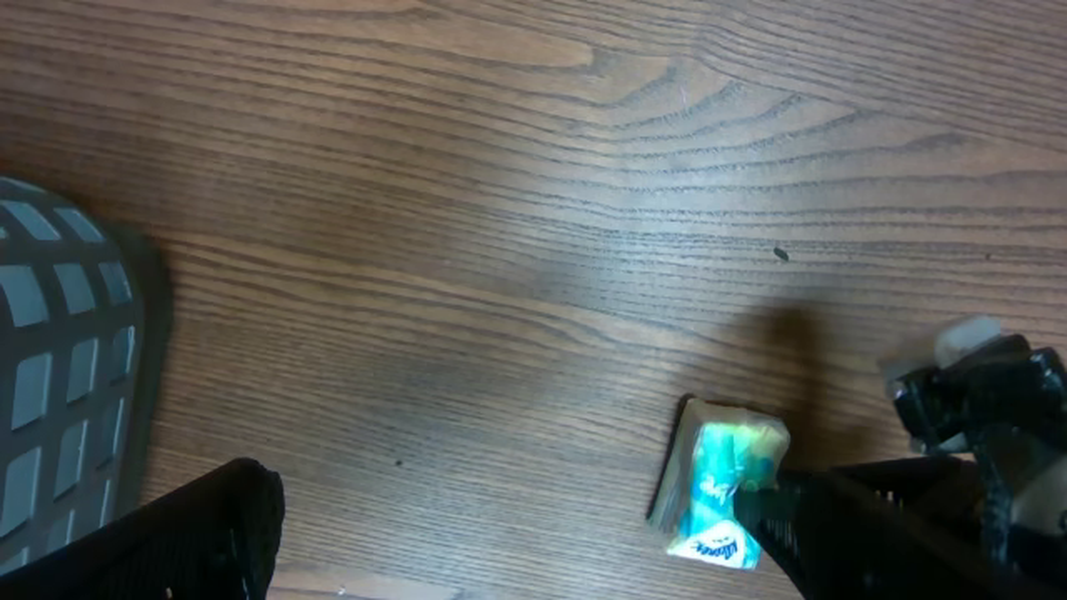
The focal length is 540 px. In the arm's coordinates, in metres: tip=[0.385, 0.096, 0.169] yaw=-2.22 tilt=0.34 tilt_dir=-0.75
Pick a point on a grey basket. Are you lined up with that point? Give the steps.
Grey basket: pixel (75, 405)
Spot straight below the gripper: (521, 327)
Offset right in the picture ≈ -0.159 m
Offset up in the picture ≈ -0.016 m
Picture right, in the arm's axes = (cos(yaw), sin(yaw)) = (cos(-2.22), sin(-2.22)) = (-0.605, -0.797)
Picture up, in the arm's axes = (-sin(yaw), cos(yaw)) = (0.797, -0.605)
Move = offset right * picture right + offset up * picture up = -0.159 * (-0.605, -0.797) + (-0.016) * (0.797, -0.605) = (0.083, 0.136) m
Target = tip + move = (0.385, 0.096) + (0.083, 0.136) = (0.468, 0.232) m
Length of the move = sqrt(0.083^2 + 0.136^2) = 0.159 m
Lined up (within 0.02 m)? 0.159 >= 0.02, so no
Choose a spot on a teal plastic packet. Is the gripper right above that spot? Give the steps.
Teal plastic packet: pixel (731, 440)
Spot straight below the gripper: (521, 327)
Offset right in the picture ≈ 0.101 m
Offset up in the picture ≈ -0.052 m
Picture right, in the arm's axes = (cos(yaw), sin(yaw)) = (cos(-2.22), sin(-2.22)) = (-0.605, -0.797)
Picture up, in the arm's axes = (-sin(yaw), cos(yaw)) = (0.797, -0.605)
Move = offset right * picture right + offset up * picture up = 0.101 * (-0.605, -0.797) + (-0.052) * (0.797, -0.605) = (-0.103, -0.049) m
Target = tip + move = (0.385, 0.096) + (-0.103, -0.049) = (0.282, 0.047) m
Length of the move = sqrt((-0.103)^2 + (-0.049)^2) = 0.114 m
Lined up (within 0.02 m)? 0.114 >= 0.02, so no
